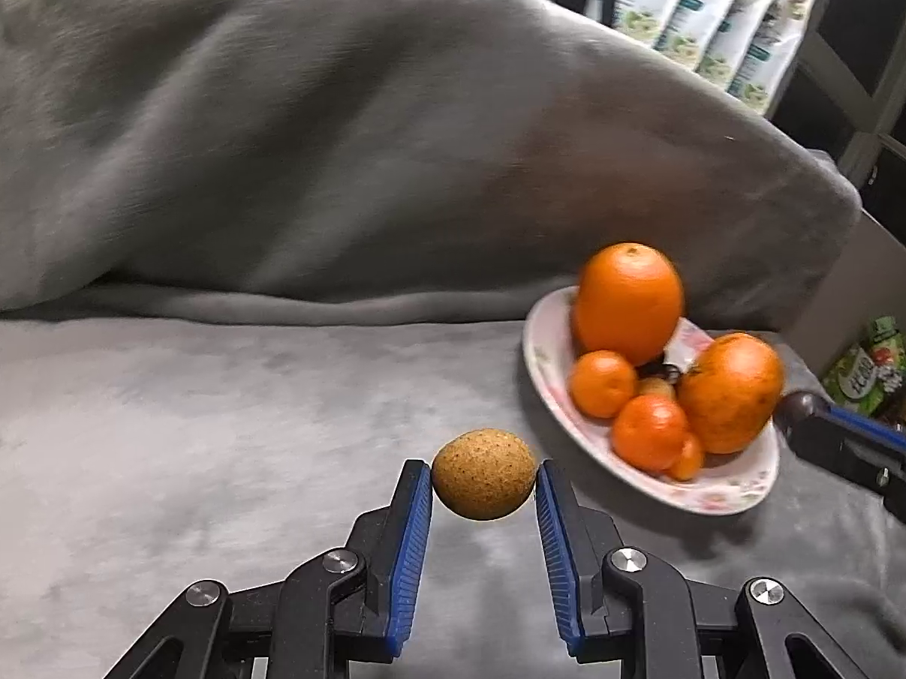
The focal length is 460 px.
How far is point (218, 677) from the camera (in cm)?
5.0
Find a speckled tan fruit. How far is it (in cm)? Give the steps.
Location: (484, 473)
Endpoints: (432, 474), (535, 474)
Apparent span = 535 - 432 = 103 px
Actual span ≈ 2.7 cm
Distance from the camera = focal length × actual span / apparent span = 460 × 2.7 / 103 = 12.1 cm
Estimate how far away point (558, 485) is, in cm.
10.7
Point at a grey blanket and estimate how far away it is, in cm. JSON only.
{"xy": [118, 442], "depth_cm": 15.2}
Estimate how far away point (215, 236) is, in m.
0.21
